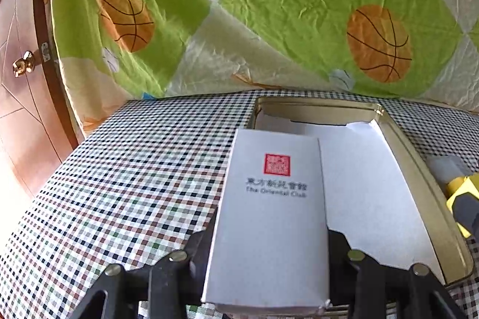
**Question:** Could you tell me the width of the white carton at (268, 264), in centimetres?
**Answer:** Approx. 3.9 cm.

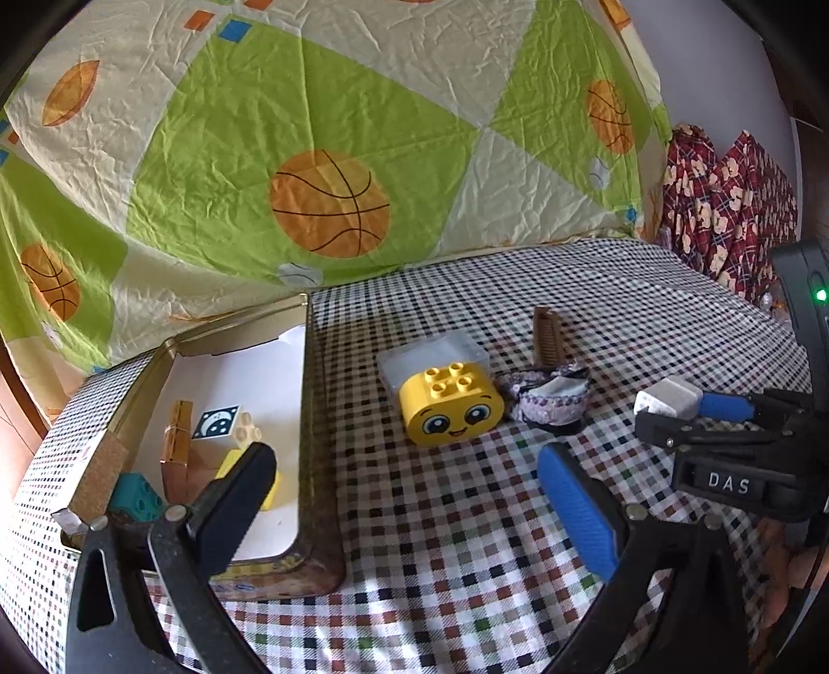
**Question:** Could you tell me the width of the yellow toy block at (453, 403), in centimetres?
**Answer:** Approx. 6.0 cm.

